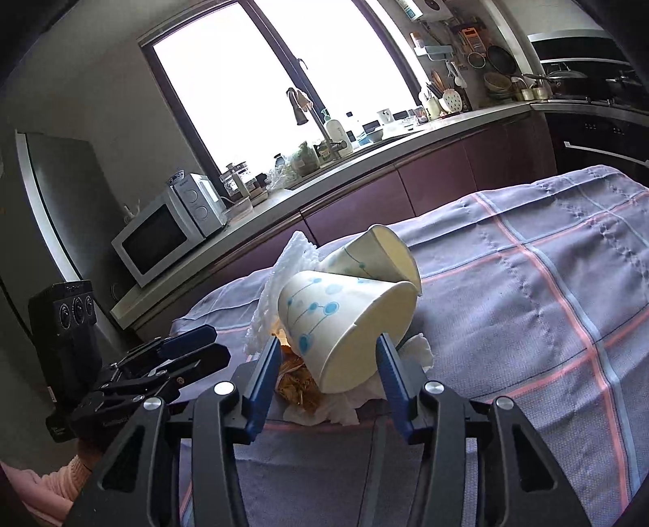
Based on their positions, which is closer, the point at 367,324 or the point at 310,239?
the point at 367,324

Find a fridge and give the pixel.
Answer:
(61,194)

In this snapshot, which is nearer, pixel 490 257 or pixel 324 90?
pixel 490 257

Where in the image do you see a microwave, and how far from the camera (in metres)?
(162,239), 0.788 metres

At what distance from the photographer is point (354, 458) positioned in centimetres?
13.5

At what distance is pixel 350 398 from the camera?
154 mm

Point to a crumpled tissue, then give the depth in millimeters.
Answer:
[345,405], 153 millimeters

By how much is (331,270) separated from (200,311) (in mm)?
392

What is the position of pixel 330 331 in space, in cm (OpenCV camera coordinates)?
(0.2, 2.7, 12.9)

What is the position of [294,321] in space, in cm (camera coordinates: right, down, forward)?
(-2.0, 2.6, 15.5)

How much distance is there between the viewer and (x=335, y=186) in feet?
2.27

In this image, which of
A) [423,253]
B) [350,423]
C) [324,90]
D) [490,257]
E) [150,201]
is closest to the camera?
[350,423]

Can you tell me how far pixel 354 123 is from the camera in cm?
110.0

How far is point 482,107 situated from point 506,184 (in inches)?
34.57

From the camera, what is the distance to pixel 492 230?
25.0 cm

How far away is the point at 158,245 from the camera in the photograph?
795 mm

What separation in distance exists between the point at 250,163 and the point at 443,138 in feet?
3.19

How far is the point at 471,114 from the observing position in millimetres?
837

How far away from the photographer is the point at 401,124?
1149 mm

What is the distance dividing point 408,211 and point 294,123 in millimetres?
884
